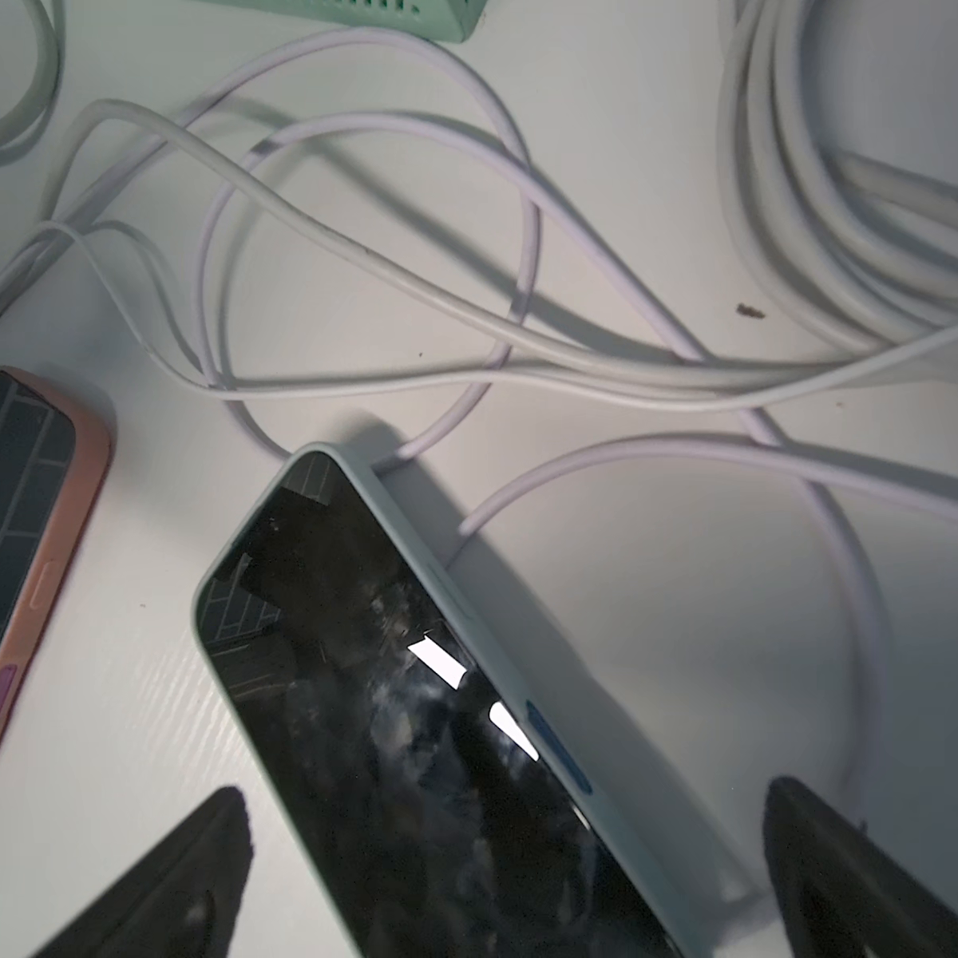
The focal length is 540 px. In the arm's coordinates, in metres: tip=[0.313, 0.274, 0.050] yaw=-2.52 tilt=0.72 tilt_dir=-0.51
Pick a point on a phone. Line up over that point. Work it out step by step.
Phone: pixel (423, 706)
Where the gripper would land: (531, 767)
Offset right in the picture ≈ -0.026 m
Offset up in the picture ≈ 0.010 m
Picture right, in the arm's axes = (cos(yaw), sin(yaw)) = (cos(-2.52), sin(-2.52)) = (-0.813, -0.582)
Picture up, in the arm's axes = (-sin(yaw), cos(yaw)) = (0.582, -0.813)
Move = offset right × picture right + offset up × picture up = -0.026 × (-0.813, -0.582) + 0.010 × (0.582, -0.813) = (0.027, 0.007) m
Goal = tip + move = (0.313, 0.274) + (0.027, 0.007) = (0.340, 0.281) m
Length of the move = √(0.027² + 0.007²) = 0.028 m
Lined up before the move (within 0.02 m)? 0.028 ≥ 0.02, so no
